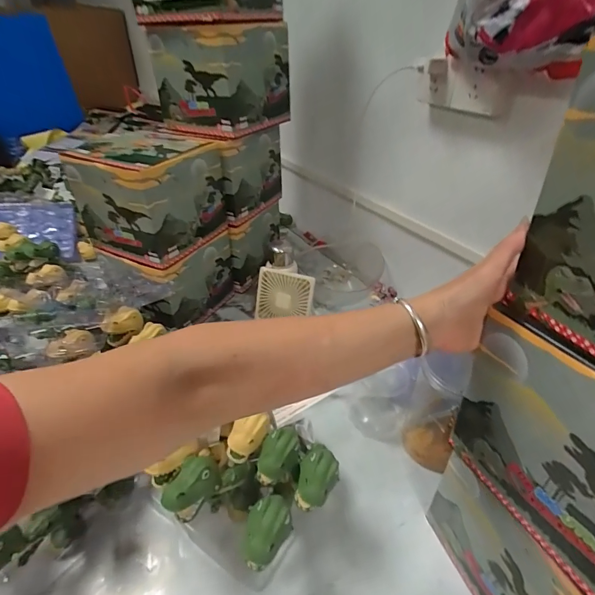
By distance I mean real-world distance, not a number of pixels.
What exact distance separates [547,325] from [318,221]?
0.997 meters

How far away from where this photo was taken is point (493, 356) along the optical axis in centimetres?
33.9

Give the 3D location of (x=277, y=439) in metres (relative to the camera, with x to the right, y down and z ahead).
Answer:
(-0.026, 0.183, 0.478)

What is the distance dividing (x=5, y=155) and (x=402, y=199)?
5.699ft

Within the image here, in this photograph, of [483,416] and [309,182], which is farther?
[309,182]

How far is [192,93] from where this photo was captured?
74.7 cm

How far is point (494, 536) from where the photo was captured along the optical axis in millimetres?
430

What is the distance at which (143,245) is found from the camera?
0.728 metres

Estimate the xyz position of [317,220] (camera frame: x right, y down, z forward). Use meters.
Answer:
(0.069, -0.261, 1.254)

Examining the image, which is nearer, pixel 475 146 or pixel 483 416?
pixel 483 416

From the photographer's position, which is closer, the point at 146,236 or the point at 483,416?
the point at 483,416

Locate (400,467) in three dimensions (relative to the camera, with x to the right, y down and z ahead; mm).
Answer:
(177, 290, 635)

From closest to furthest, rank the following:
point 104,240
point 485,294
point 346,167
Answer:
point 485,294 < point 104,240 < point 346,167

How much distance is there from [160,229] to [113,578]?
54.7 centimetres

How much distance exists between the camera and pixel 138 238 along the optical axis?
2.370 ft

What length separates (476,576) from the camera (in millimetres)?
469

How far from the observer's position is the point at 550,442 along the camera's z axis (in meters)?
0.313

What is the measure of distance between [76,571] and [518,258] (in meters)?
0.670

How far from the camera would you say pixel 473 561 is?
47.4cm

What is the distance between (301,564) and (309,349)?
1.344 ft

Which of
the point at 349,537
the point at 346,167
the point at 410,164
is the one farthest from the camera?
the point at 346,167

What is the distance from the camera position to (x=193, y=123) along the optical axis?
2.531 ft

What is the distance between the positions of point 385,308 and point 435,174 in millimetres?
952
